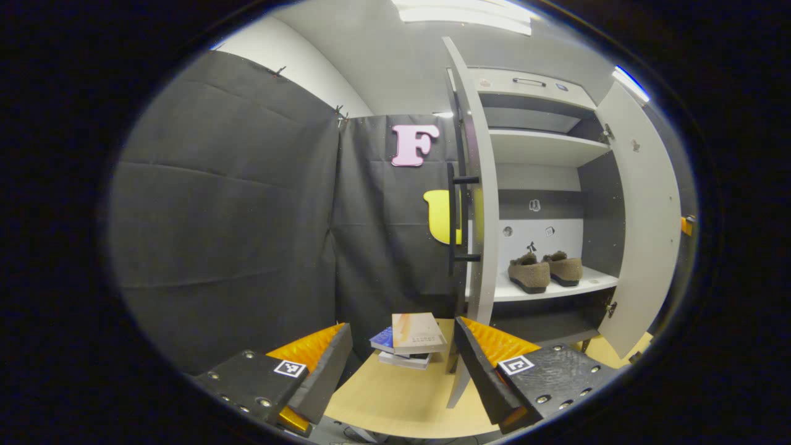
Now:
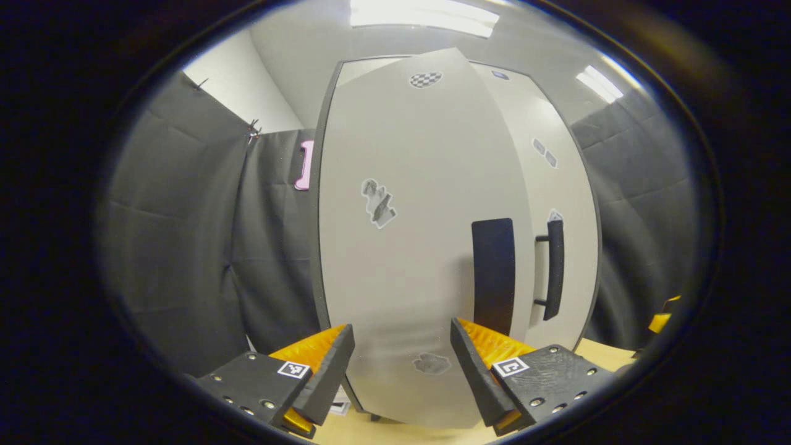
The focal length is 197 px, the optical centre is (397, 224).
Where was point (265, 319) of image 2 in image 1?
[357, 278]
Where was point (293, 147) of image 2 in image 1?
[384, 130]
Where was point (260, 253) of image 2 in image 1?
[361, 219]
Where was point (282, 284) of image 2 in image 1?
[379, 245]
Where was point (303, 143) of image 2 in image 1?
[394, 127]
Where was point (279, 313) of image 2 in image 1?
[372, 271]
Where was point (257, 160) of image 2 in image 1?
[352, 140]
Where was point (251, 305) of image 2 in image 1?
[345, 265]
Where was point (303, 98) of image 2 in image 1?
[371, 85]
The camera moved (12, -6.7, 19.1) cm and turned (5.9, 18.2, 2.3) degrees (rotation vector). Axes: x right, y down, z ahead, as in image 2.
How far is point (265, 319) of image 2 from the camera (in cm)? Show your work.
Match in image 1: (357, 278)
Lens distortion: too large to triangulate
Depth by eye ≈ 67.8 cm
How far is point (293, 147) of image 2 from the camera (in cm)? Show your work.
Match in image 1: (384, 130)
Lens distortion: too large to triangulate
Depth by eye ≈ 91.0 cm
